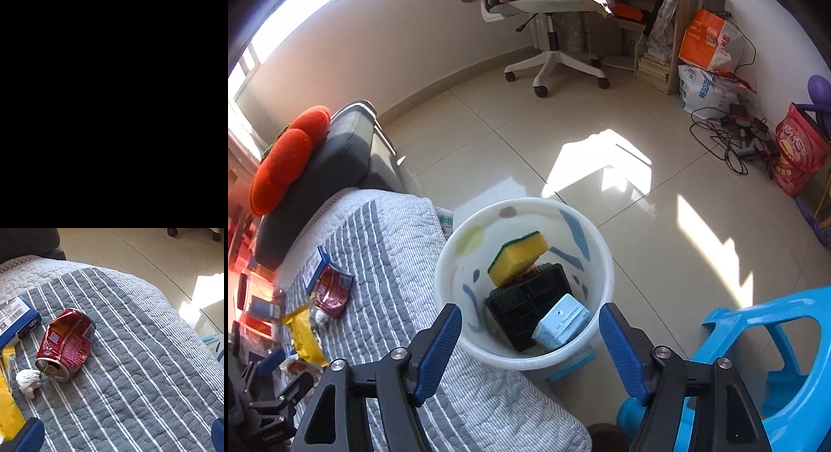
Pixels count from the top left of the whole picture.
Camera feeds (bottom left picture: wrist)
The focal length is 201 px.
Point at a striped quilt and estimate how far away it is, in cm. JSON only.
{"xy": [136, 386], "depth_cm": 25.3}
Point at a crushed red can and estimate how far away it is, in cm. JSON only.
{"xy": [66, 344], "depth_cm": 24.4}
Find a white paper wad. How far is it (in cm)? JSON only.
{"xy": [28, 382], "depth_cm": 22.9}
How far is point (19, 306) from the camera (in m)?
0.27
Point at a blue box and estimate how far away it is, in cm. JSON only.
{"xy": [10, 323], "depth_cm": 26.0}
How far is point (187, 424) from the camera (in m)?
0.23
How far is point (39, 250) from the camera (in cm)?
40.1
